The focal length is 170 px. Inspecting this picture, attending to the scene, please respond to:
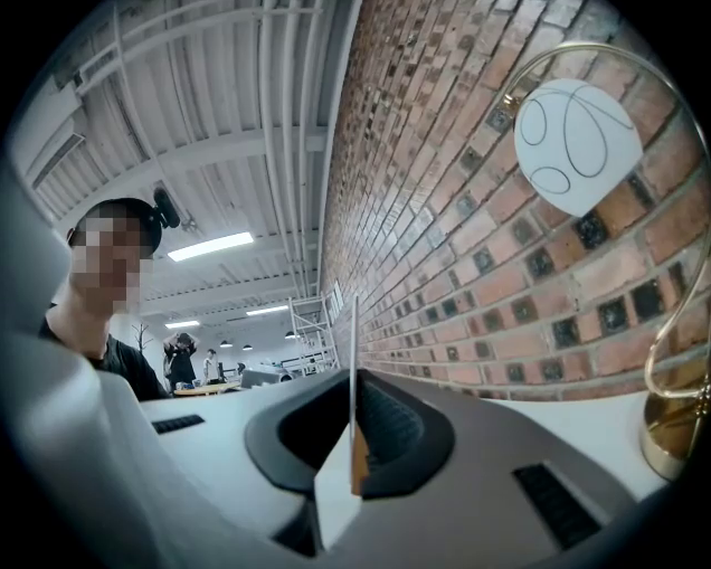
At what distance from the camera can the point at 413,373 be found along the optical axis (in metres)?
0.625

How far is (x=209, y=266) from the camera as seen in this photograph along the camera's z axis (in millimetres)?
2763

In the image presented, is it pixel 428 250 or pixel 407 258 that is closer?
pixel 428 250

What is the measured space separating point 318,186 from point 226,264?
2462 mm

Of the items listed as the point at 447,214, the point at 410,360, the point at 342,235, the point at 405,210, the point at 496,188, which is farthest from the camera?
the point at 342,235

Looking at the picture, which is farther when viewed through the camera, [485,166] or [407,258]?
[407,258]

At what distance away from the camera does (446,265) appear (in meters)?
0.402

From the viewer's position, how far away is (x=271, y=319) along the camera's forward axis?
4.652 metres

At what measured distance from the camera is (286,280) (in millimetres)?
3993

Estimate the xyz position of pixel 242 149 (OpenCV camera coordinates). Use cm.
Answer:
(-103.4, -123.0, 110.9)

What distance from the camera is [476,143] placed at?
23.3 centimetres

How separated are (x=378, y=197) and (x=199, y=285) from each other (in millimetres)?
4640

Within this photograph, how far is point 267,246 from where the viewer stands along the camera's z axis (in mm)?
2637

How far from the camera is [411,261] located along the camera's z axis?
53.5 cm

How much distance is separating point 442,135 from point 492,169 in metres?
0.165

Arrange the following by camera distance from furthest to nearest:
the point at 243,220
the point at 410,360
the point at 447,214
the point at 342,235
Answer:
1. the point at 243,220
2. the point at 342,235
3. the point at 410,360
4. the point at 447,214

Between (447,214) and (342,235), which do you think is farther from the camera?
(342,235)

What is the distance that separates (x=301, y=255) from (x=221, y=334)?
4.022 m

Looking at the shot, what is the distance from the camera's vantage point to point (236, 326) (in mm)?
4402

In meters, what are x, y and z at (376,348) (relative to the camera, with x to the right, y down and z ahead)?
(0.124, 0.385, 0.980)

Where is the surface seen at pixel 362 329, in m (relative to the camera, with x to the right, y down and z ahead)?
(0.051, 0.318, 1.175)

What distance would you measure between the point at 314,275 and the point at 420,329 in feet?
11.729

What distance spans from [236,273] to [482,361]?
4.223 m
